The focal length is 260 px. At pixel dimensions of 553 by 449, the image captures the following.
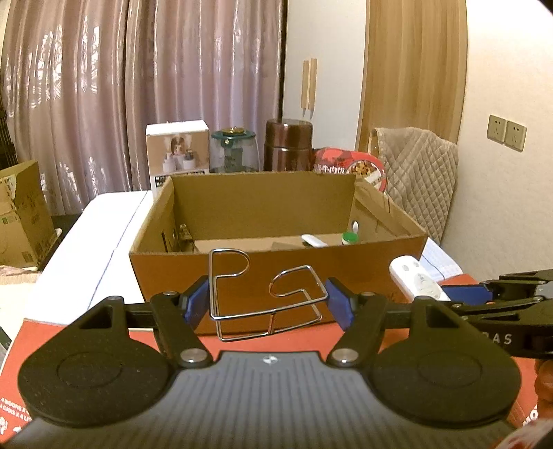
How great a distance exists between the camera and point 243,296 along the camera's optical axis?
0.871 feet

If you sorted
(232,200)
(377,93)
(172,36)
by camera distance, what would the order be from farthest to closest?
(172,36)
(377,93)
(232,200)

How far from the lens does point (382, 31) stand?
559 mm

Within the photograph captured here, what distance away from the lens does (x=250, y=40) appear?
1.135m

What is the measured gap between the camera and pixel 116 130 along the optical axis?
3.878 ft

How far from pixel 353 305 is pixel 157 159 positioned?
19.72 inches

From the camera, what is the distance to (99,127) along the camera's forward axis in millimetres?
1154

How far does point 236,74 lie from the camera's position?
1.224m

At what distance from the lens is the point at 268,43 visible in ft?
3.847

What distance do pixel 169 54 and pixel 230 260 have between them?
1.312 meters

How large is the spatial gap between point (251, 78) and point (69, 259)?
4.097 ft

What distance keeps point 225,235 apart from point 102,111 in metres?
1.236

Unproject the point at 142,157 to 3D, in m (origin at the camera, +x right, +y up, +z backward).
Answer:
(-0.719, 0.349, -1.290)

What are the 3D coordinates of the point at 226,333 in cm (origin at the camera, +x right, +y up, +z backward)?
(-5.6, -14.2, -29.8)

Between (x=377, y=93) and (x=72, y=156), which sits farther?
(x=72, y=156)

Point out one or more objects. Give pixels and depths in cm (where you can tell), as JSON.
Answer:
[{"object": "wire rack", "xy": [266, 297]}, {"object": "cardboard box", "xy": [363, 268], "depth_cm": 27.5}, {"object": "small green-capped bottle", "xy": [349, 238]}]

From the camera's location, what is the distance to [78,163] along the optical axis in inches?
48.87

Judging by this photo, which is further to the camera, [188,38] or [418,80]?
[188,38]
